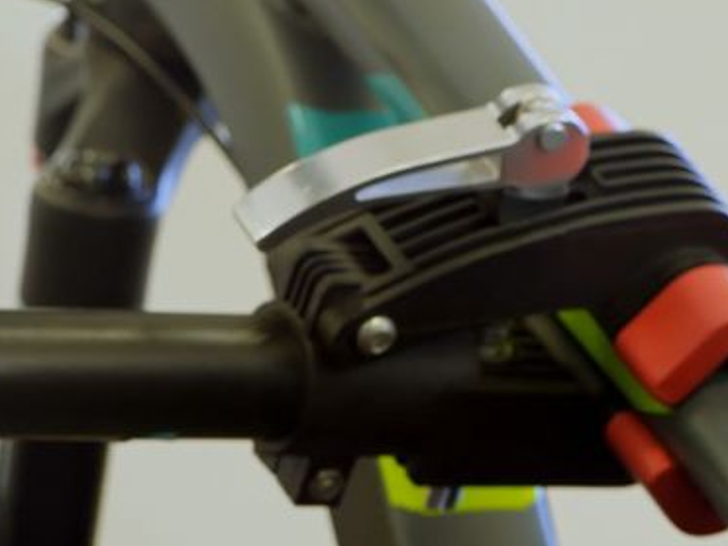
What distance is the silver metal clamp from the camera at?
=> It's 104 centimeters away.
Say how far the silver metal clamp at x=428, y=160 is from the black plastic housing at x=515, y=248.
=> That's roughly 4 centimeters.
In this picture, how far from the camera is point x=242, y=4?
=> Approximately 128 centimeters.
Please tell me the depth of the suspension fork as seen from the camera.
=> Close to 139 centimeters.
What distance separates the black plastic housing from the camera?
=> Approximately 104 centimeters.
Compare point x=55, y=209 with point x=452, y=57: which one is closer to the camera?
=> It looks like point x=452, y=57 is nearer.
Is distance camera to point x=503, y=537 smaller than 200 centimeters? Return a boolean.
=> true
